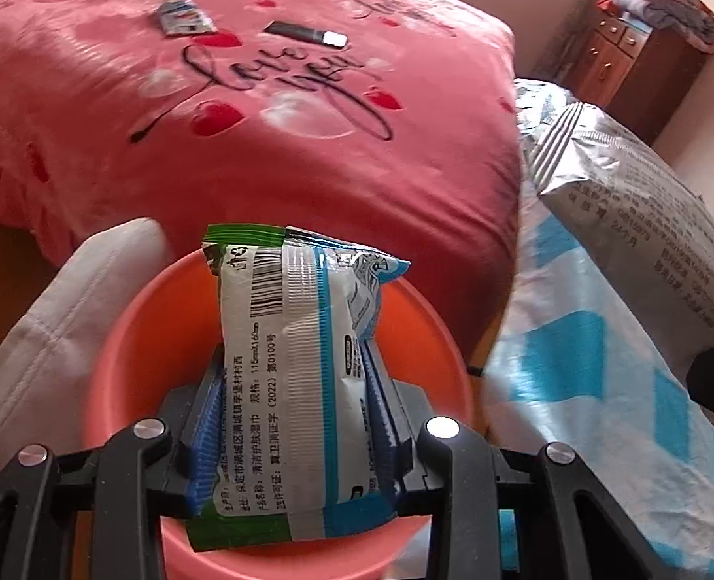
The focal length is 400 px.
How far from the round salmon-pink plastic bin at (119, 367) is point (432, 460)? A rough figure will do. They're about 16cm apart.
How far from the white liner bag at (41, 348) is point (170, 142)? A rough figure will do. They're about 24cm apart.
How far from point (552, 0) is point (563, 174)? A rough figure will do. They're about 263cm apart.
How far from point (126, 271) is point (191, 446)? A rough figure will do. They're about 24cm apart.
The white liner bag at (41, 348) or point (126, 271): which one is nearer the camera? The white liner bag at (41, 348) is closer to the camera.
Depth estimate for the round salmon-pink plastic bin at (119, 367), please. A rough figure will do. It's about 17cm away.
